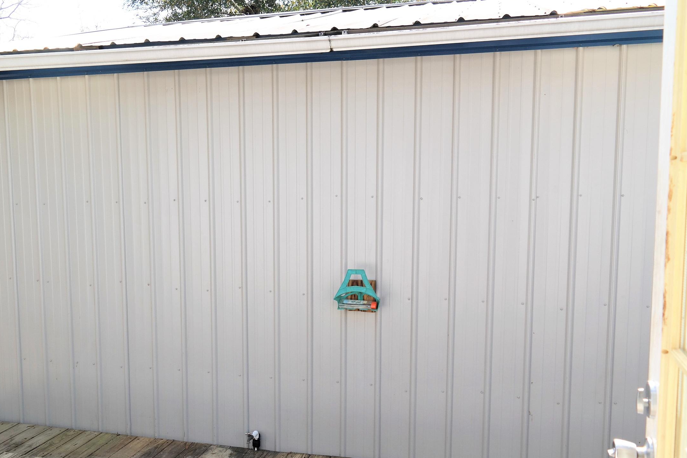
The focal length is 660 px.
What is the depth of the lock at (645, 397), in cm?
111.5
